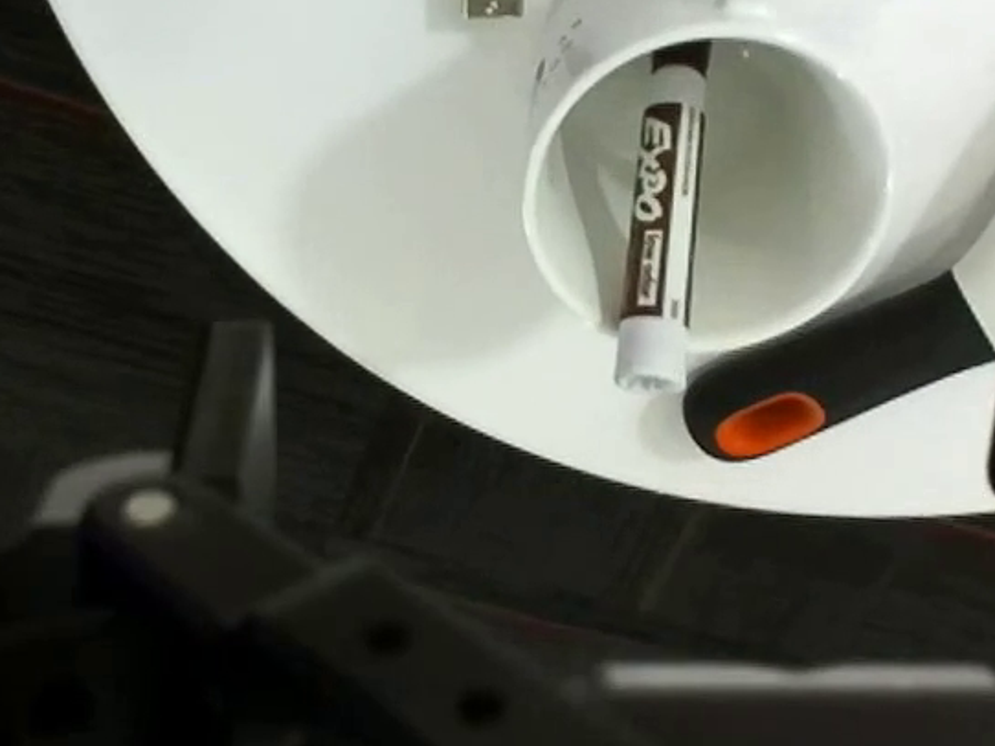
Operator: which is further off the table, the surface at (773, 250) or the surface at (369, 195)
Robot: surface at (773, 250)
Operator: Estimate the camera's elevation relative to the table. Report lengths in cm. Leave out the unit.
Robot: 39.1
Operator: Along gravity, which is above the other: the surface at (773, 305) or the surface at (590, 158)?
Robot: surface at (773, 305)
